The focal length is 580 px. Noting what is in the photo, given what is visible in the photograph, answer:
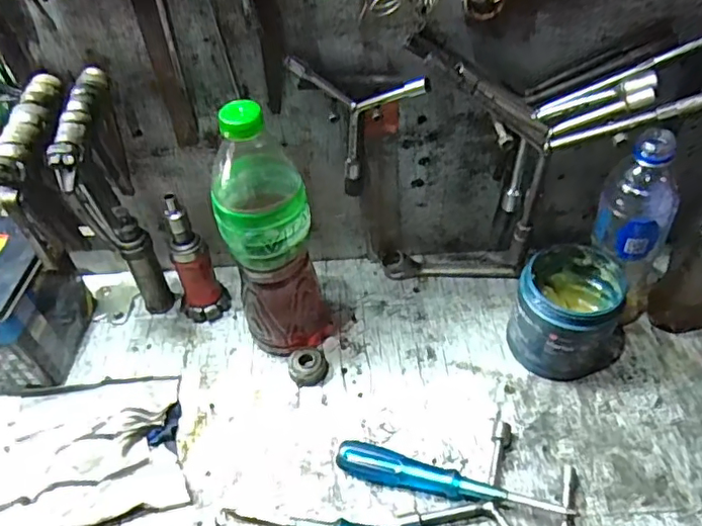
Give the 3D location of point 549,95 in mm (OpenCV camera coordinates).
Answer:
(171, -144, 503)

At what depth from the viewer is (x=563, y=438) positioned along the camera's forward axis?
1.731 feet

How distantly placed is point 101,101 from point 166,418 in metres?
0.29

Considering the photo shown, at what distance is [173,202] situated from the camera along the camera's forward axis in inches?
21.48

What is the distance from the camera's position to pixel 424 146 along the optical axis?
569mm

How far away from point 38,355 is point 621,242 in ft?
1.81

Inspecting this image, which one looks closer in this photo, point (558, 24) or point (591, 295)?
point (558, 24)

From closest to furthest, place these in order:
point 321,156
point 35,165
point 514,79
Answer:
1. point 35,165
2. point 514,79
3. point 321,156

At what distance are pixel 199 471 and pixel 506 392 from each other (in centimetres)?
29.4

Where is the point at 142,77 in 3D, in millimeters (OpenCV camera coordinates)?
(-177, -157, 494)

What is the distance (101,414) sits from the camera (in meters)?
0.55

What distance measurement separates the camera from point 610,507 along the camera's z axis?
0.48 m

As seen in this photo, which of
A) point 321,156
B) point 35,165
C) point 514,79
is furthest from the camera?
point 321,156

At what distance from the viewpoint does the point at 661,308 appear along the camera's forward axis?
591 mm

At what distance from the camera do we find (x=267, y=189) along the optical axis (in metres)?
0.52

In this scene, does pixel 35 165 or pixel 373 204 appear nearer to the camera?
pixel 35 165

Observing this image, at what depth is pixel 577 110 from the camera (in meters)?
0.47

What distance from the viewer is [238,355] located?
60.6 centimetres

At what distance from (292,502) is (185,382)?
0.545 feet

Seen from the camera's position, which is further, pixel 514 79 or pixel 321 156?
pixel 321 156

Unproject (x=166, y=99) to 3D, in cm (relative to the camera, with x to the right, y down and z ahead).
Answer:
(-15.8, -14.0, 50.0)

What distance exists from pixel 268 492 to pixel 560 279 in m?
0.34

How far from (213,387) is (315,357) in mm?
105
